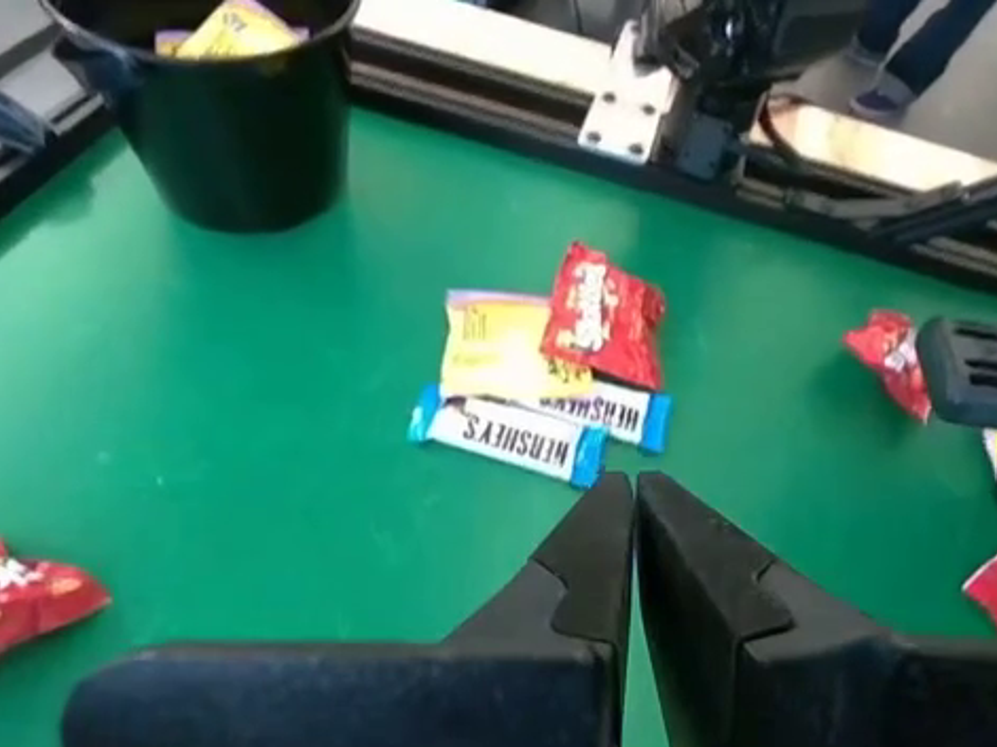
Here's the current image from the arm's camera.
Estimate the distance from the camera to the red packet at [606, 303].
1: 0.179 metres 2: 0.387 metres

2: 0.387 metres

Would a ruler show the red packet at [606, 303] as wider than 0.1 metres?
1: Yes 2: No

2: No

How far does the black bucket at [229, 119] sit from the red packet at [606, 303]?
1: 0.446 metres 2: 0.210 metres

2: 0.210 metres

